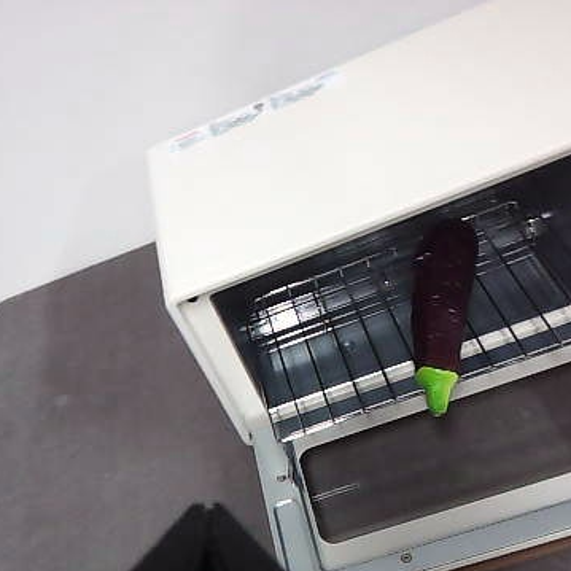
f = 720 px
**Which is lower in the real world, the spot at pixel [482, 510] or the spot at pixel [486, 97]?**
the spot at pixel [482, 510]

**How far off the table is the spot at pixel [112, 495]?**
0.0 cm

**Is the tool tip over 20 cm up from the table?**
yes

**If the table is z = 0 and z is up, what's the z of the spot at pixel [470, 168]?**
21.2 cm

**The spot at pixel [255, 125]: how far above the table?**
20.8 cm

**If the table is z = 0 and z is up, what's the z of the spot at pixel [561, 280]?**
6.0 cm

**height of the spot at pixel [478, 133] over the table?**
21.2 cm

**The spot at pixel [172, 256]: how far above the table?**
20.9 cm

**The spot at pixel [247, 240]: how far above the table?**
20.9 cm

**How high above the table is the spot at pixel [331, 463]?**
0.0 cm

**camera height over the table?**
50.0 cm

